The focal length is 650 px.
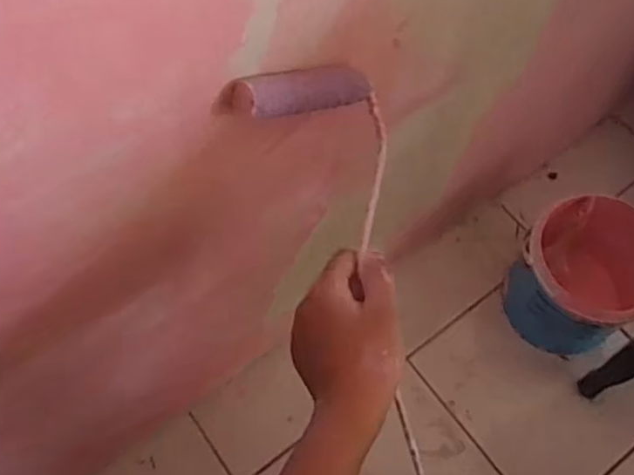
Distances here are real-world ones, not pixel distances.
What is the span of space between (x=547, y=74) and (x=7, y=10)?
33.31 inches

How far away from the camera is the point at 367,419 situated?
16.92 inches

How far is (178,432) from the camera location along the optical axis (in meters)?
0.946

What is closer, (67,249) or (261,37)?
(261,37)

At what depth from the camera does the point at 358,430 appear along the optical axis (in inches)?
16.87

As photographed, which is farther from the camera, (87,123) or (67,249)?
(67,249)

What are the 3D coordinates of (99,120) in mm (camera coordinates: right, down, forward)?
(-124, -67, 382)

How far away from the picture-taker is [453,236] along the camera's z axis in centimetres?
111.5

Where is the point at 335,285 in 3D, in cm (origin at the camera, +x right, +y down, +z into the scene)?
(1.4, 3.3, 45.5)

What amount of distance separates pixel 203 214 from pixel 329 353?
18.3 cm

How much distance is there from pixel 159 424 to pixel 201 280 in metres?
0.371

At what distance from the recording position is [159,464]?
937 mm

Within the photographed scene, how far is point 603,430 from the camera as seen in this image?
0.952 m

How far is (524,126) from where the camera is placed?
3.459 feet

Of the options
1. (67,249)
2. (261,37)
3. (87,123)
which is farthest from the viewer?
(67,249)

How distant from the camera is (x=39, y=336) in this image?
0.554 metres

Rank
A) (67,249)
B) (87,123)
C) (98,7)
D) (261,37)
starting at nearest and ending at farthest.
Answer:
1. (98,7)
2. (87,123)
3. (261,37)
4. (67,249)

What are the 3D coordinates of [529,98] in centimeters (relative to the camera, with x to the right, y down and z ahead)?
(34.0, -22.2, 101.7)

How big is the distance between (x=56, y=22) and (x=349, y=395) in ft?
0.917

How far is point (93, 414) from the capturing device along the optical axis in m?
0.887

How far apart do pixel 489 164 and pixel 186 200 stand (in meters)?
0.696

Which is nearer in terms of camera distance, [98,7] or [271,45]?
[98,7]

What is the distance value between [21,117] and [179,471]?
72.3cm
